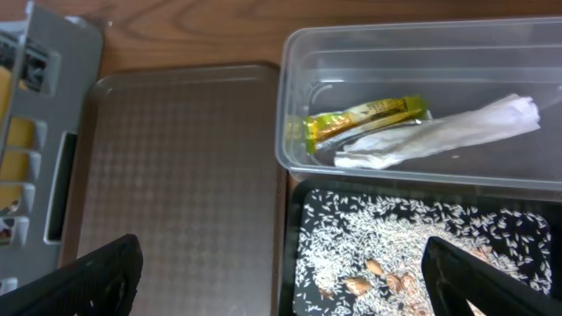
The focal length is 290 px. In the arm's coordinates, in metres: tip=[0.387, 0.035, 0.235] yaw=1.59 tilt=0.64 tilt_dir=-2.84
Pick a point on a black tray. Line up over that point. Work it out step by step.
Black tray: pixel (545, 209)
Going straight down, the gripper lands at: (322, 224)
Error right in the image ≈ 0.221 m
Error up in the image ≈ 0.019 m
Image right, in the arm's axes = (cos(yaw), sin(yaw)) = (cos(1.59), sin(1.59)) = (-0.019, 1.000)
Image up, in the arm's axes = (-sin(yaw), cos(yaw)) = (-1.000, -0.019)
Move = error right × image right + error up × image up = 0.221 × (-0.019, 1.000) + 0.019 × (-1.000, -0.019) = (-0.023, 0.221) m
Target = tip + move = (0.387, 0.035) + (-0.023, 0.221) = (0.364, 0.256) m
Distance to move = √((-0.023)² + 0.221²) = 0.222 m
Lined up to begin with (within 0.02 m)? 0.222 ≥ 0.02, so no
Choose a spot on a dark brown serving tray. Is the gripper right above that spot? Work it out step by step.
Dark brown serving tray: pixel (178, 183)
Going straight down, the gripper lands at: (322, 224)
Error right in the image ≈ -0.183 m
Error up in the image ≈ 0.049 m
Image right, in the arm's axes = (cos(yaw), sin(yaw)) = (cos(1.59), sin(1.59)) = (-0.019, 1.000)
Image up, in the arm's axes = (-sin(yaw), cos(yaw)) = (-1.000, -0.019)
Move = error right × image right + error up × image up = -0.183 × (-0.019, 1.000) + 0.049 × (-1.000, -0.019) = (-0.046, -0.184) m
Target = tip + move = (0.387, 0.035) + (-0.046, -0.184) = (0.341, -0.149) m
Distance to move = √((-0.046)² + (-0.184)²) = 0.190 m
Lined up (within 0.02 m)? 0.190 ≥ 0.02, so no
